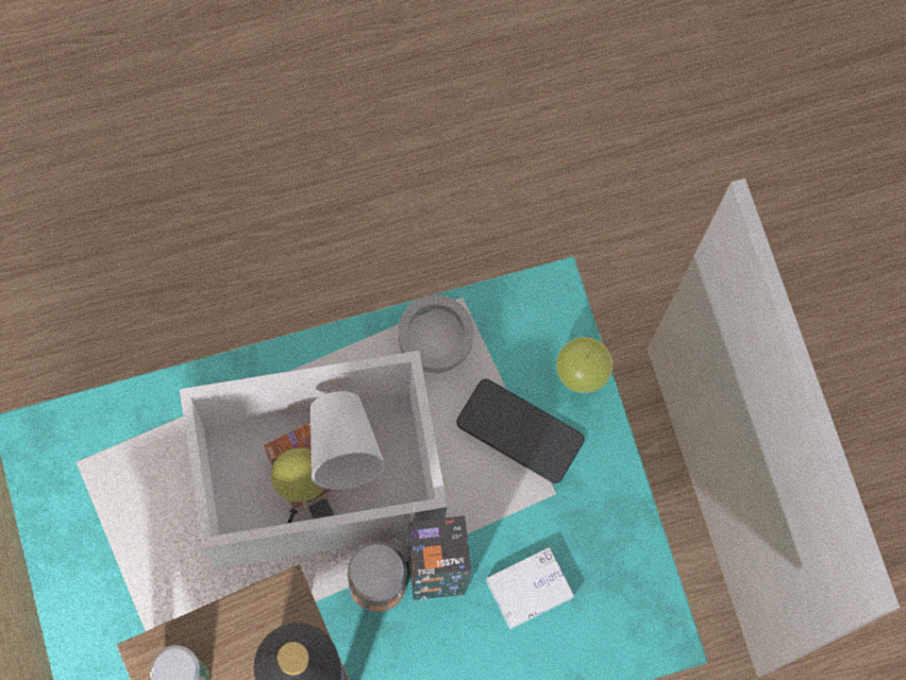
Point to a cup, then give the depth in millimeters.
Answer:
(343, 443), 2226 millimeters

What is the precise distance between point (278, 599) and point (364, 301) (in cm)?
117.3

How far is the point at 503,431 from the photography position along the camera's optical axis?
243.3 cm

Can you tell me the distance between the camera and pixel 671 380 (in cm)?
310.9

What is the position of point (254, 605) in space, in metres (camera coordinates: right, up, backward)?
(-0.229, -0.307, -2.121)

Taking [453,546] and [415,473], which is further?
[415,473]

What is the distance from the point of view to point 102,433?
2.424 metres

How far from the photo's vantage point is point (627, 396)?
3.206 metres

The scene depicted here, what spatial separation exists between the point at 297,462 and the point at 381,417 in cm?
19.4

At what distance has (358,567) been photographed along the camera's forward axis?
2.275m

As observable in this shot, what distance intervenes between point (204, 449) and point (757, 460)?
2.743 ft

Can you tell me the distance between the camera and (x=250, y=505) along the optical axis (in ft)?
7.874

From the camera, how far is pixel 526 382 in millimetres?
2462

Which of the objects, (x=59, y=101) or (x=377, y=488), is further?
(x=59, y=101)

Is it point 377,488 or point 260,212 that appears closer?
point 377,488

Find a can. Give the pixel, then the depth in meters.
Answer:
(377, 576), 2.273 meters

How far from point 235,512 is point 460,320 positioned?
39.3 cm

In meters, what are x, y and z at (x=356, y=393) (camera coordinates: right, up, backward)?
(-0.126, -0.069, -2.392)

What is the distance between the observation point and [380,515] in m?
2.233
